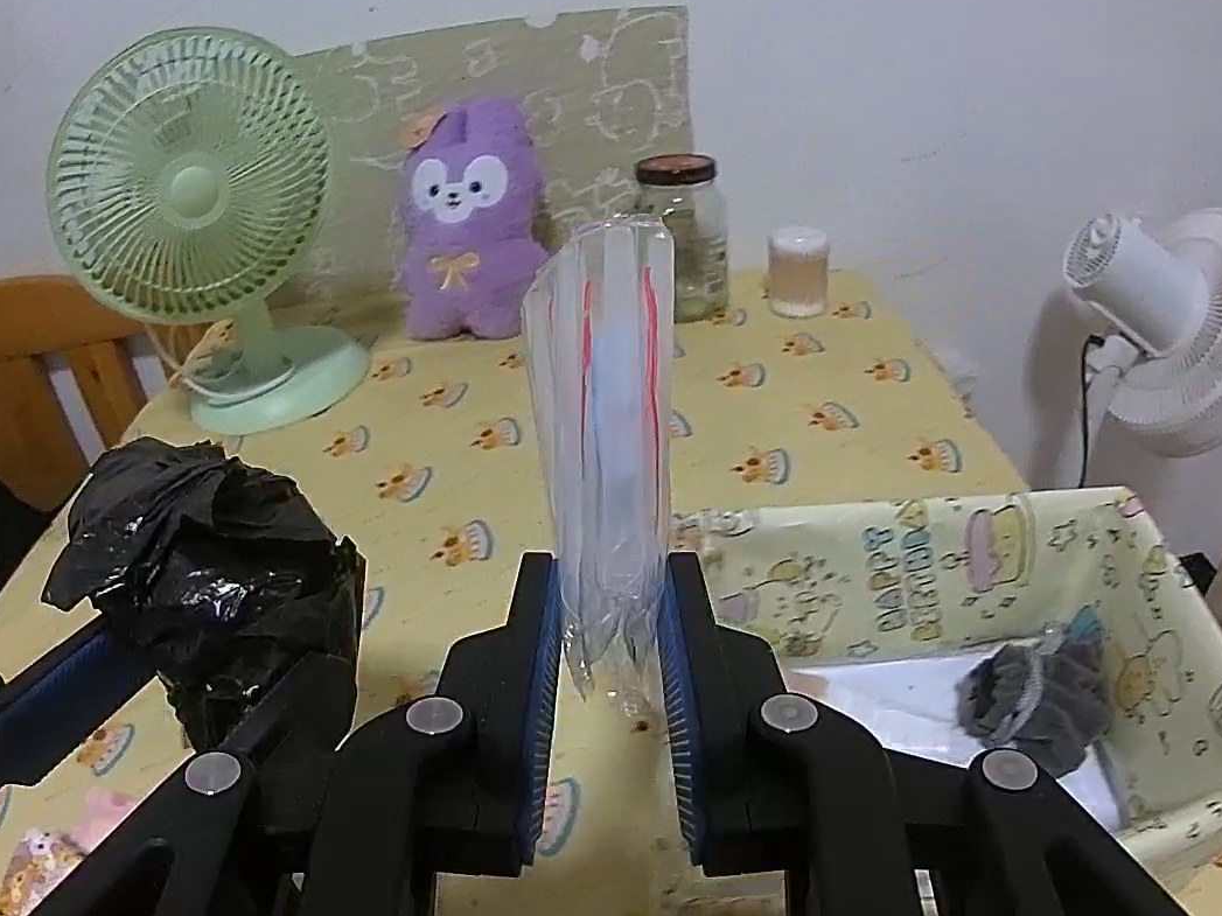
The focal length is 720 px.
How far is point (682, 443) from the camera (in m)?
0.479
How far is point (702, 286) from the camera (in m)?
0.630
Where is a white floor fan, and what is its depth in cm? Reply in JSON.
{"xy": [1198, 294], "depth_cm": 55.4}
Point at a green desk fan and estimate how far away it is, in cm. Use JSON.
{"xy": [187, 162], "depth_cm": 39.8}
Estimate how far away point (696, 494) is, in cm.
43.0
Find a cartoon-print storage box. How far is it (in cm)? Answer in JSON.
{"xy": [835, 584], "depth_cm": 26.6}
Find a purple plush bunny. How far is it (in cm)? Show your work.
Location: (472, 179)
Opposite edges: (404, 219), (534, 216)
Apparent size = √((534 − 404)² + (219 − 216)²) = 130 px
Real size ≈ 11.9 cm
Distance from the camera = focal length × real size / apparent size = 720 × 11.9 / 130 = 65.9 cm
